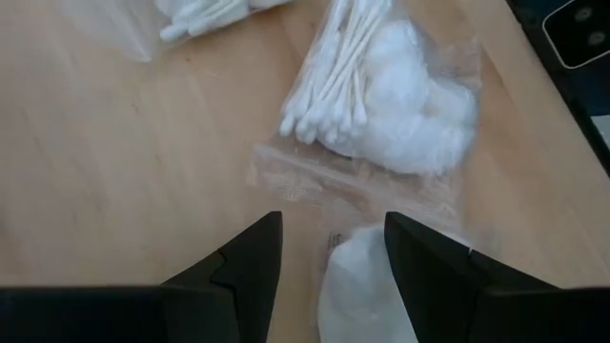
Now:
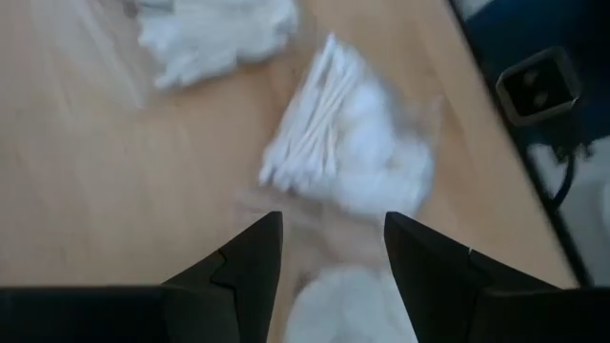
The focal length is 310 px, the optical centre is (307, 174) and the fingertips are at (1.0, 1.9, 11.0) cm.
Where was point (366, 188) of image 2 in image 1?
[402, 136]
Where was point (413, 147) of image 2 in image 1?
[451, 90]
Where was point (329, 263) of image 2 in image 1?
[363, 223]
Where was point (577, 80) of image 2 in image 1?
out of view
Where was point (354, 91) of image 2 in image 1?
[380, 32]
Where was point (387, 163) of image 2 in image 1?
[423, 108]
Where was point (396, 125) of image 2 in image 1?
[430, 67]
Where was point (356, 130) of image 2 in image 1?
[386, 72]
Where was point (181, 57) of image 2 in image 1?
[188, 5]
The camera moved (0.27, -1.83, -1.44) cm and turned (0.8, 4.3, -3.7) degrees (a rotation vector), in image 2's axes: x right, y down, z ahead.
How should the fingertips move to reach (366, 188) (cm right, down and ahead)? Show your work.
Match in image 1: (402, 136)
Lens distortion: small
Without the rotation = (402, 136) rotated by (-0.8, -4.3, 3.7) degrees = (379, 146)
Parallax in y = 146 − 188 = -42 px
Pixels from centre = 146 − 174 = -28 px
Depth = (focal length × move down − pixels from centre × move ahead) ÷ parallax = (310 × (-1.83) − (-28) × (-1.44)) ÷ (-42) = (-567.3 − 40.32) ÷ (-42) = -607.62 ÷ (-42) = 14.5 cm
Right of the camera = (x − centre x) × depth ÷ focal length = (366 − 307) × 14.5 ÷ 310 = 2.8 cm
Down from the camera = (y − centre y) × depth ÷ focal length = (188 − 174) × 14.5 ÷ 310 = 0.7 cm
Offset = (right, down, depth) − fingertips = (2.8, 0.7, 14.5) − (1.0, 1.9, 11.0) = (1.8, -1.2, 3.5) cm
Is that point where the fingertips would close? no
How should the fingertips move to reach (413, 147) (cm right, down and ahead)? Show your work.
Match in image 1: (451, 90)
Lens distortion: small
Without the rotation = (451, 90) rotated by (-0.8, -4.3, 3.7) degrees = (428, 106)
Parallax in y = 106 − 147 = -41 px
Pixels from centre = 106 − 174 = -68 px
Depth = (focal length × move down − pixels from centre × move ahead) ÷ parallax = (310 × (-1.83) − (-68) × (-1.44)) ÷ (-41) = (-567.3 − 97.92) ÷ (-41) = -665.22 ÷ (-41) = 16.2 cm
Right of the camera = (x − centre x) × depth ÷ focal length = (413 − 307) × 16.2 ÷ 310 = 5.5 cm
Down from the camera = (y − centre y) × depth ÷ focal length = (147 − 174) × 16.2 ÷ 310 = -1.4 cm
Offset = (right, down, depth) − fingertips = (5.5, -1.4, 16.2) − (1.0, 1.9, 11.0) = (4.5, -3.3, 5.2) cm
Is that point where the fingertips would close? no
